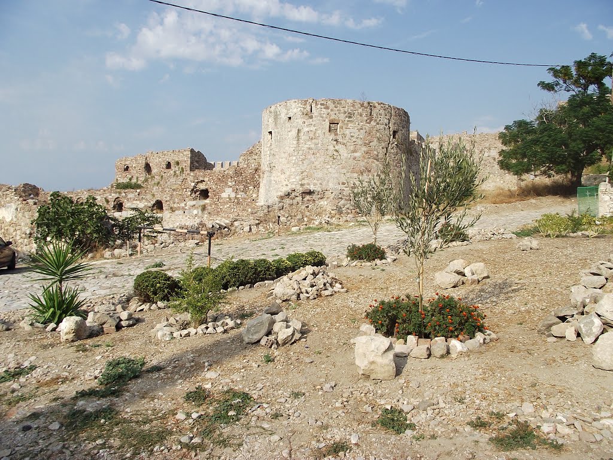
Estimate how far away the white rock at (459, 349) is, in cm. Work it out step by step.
Endpoints: (449, 348), (468, 348)
Physical span ≈ 29.0 cm
Span in the image = 468 - 449 = 19 px
Focal length ≈ 410 px
Distance from the camera = focal length · physical span / span in the image = 410 · 29.0 / 19 = 625.8 cm
